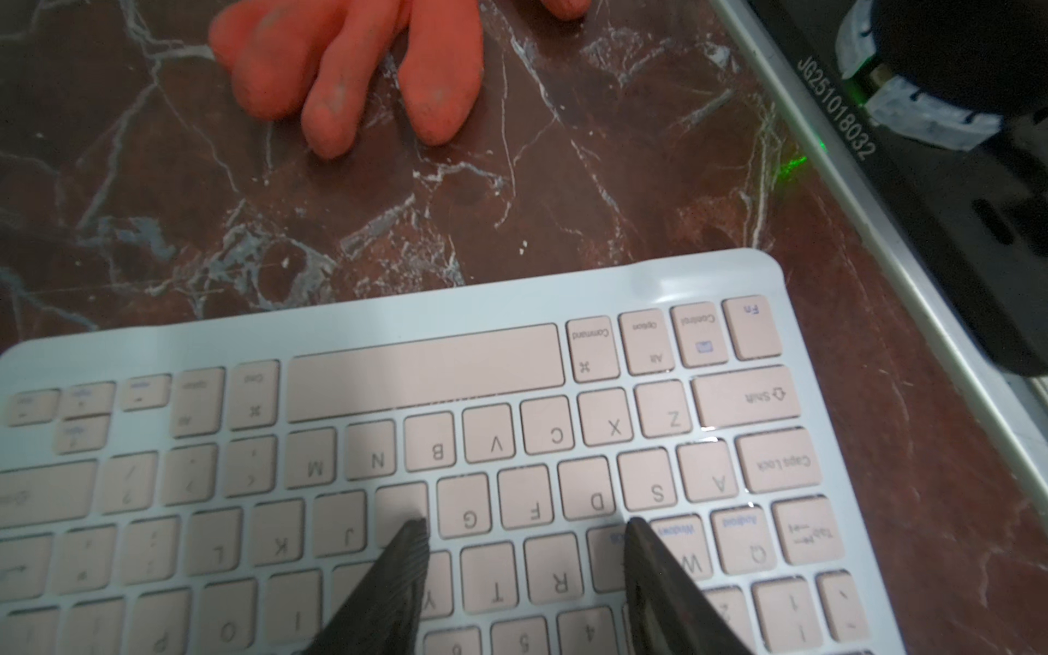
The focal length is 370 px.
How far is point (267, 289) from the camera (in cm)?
12.4
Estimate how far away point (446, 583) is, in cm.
9.7
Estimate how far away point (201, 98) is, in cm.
14.7
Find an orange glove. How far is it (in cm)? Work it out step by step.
Location: (339, 69)
Edge pixels: (232, 79), (481, 79)
Apparent size = 481 - 232 = 249 px
True size ~ 8.0 cm
Depth = focal length * true size / apparent size = 370 * 8.0 / 249 = 11.9 cm
